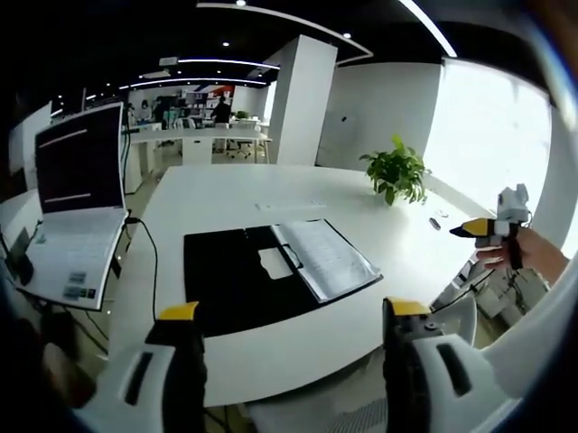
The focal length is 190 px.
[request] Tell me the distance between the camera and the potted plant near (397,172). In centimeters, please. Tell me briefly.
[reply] Somewhere near 86.2 cm.
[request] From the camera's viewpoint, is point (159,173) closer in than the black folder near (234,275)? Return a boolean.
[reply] False
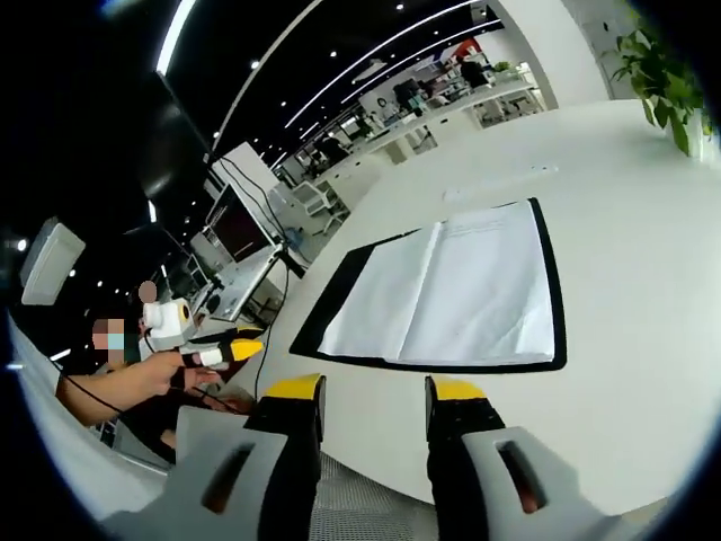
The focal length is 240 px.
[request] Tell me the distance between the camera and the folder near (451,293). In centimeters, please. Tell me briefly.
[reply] Somewhere near 31.4 cm.
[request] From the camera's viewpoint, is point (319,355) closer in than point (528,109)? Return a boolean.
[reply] True
